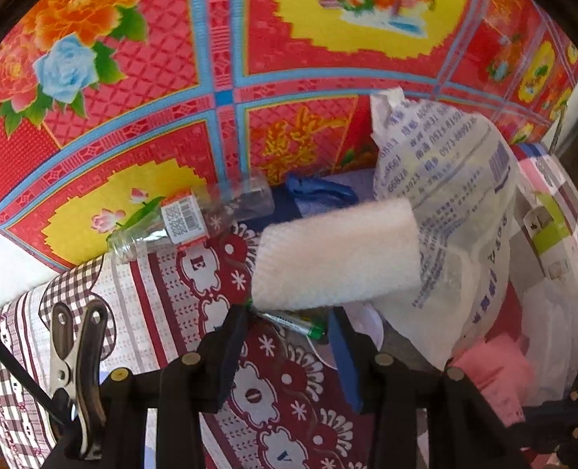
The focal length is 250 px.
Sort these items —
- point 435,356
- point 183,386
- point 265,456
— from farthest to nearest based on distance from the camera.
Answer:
point 435,356, point 265,456, point 183,386

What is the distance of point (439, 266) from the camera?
113 mm

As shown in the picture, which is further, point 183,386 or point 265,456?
point 265,456

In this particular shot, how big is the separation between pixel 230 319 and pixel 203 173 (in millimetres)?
69

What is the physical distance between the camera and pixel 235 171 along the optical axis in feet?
0.390

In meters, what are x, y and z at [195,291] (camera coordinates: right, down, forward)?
(-0.049, 0.029, 0.118)

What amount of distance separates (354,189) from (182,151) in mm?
108

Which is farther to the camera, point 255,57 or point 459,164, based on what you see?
point 459,164

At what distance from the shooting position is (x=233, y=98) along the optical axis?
8.2 centimetres

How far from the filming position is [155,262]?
0.395 feet

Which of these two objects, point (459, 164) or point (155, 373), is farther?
point (459, 164)

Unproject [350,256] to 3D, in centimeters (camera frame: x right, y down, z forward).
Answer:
(2.6, 0.9, 10.3)

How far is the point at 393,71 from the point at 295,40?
2.22 inches

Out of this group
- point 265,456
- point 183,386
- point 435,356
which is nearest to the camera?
point 183,386

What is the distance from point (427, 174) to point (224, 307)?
129 millimetres

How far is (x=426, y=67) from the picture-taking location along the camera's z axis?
9.4 cm

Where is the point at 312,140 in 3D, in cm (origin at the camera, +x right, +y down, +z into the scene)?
(1.3, -5.0, 12.2)

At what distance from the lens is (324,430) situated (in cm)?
9.0

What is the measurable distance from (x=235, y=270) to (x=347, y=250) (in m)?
0.059

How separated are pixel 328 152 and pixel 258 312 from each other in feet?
0.316

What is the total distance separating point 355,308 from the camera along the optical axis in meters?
0.122

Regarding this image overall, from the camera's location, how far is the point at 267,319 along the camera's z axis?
11.4 centimetres

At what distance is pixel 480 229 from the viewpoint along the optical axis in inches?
4.81
